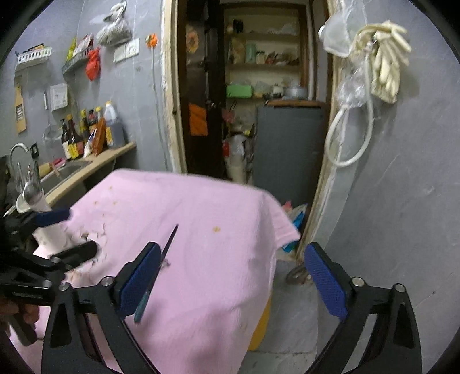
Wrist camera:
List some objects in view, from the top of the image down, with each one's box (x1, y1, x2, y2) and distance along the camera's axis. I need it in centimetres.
green box: [226, 84, 252, 98]; 155.2 cm
clear plastic jug: [104, 101, 126, 149]; 69.4 cm
orange cloth: [189, 104, 208, 136]; 143.3 cm

